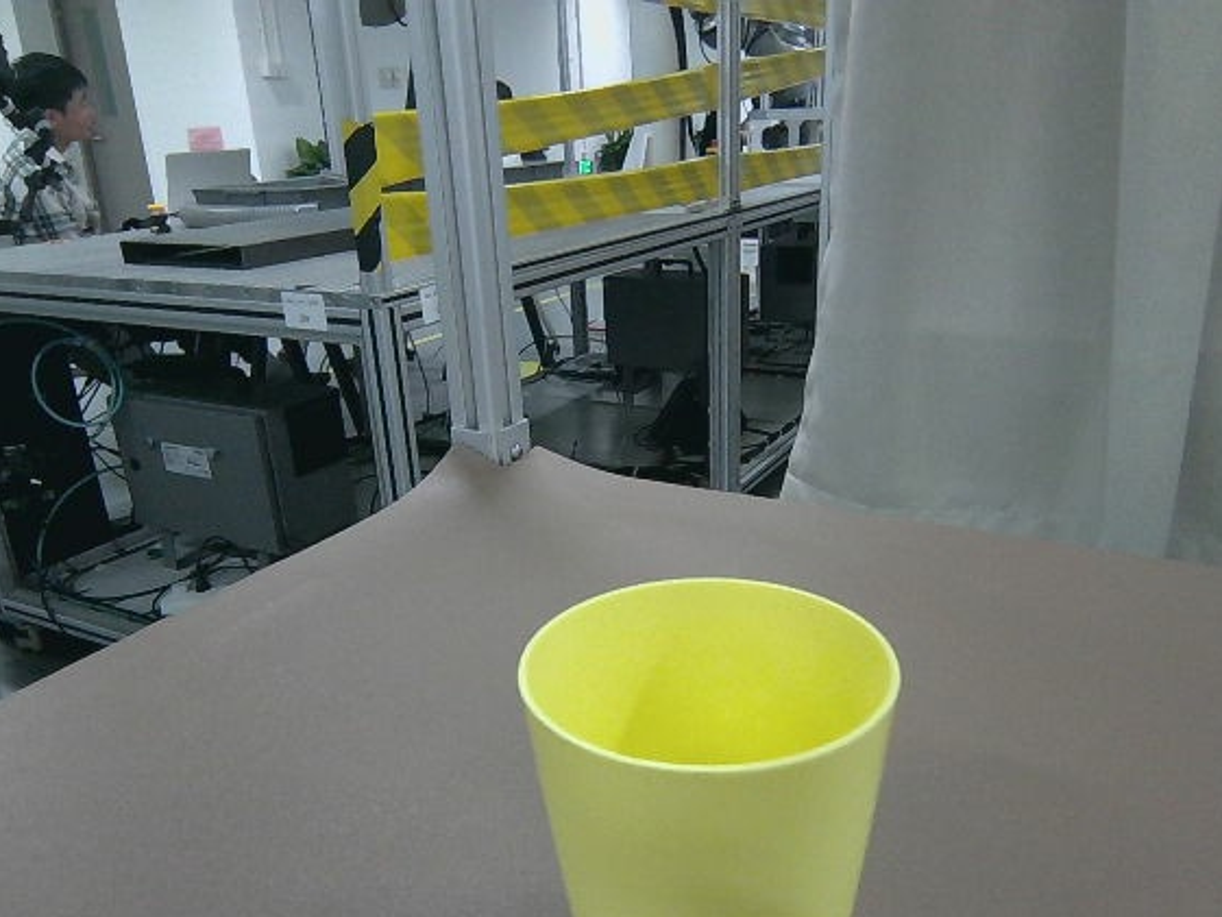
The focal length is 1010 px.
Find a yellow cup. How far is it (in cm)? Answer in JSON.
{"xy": [711, 713], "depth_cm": 25.2}
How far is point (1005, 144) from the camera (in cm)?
96.1
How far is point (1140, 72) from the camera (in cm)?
82.2
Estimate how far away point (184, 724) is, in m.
0.36
